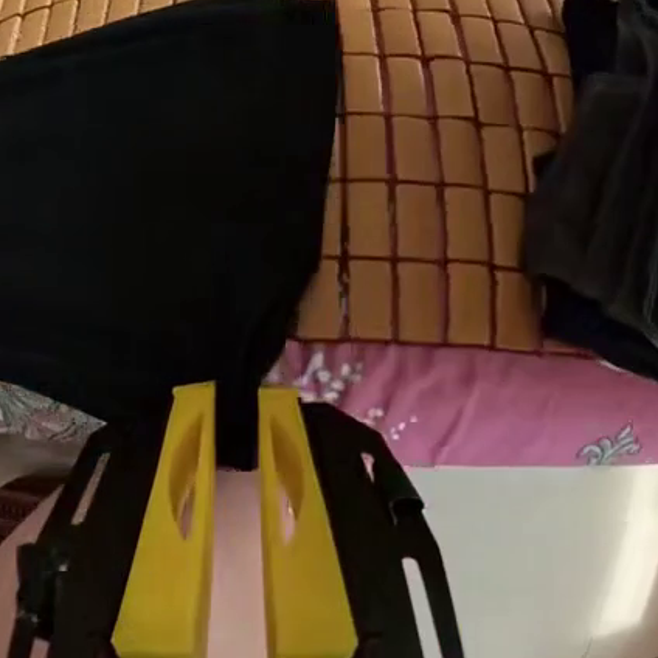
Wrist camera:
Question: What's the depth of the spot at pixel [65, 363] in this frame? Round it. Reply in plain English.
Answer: It's 19 centimeters away.

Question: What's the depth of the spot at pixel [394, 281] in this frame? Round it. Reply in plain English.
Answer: It's 22 centimeters away.

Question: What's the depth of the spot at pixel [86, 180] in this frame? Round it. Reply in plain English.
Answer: It's 20 centimeters away.

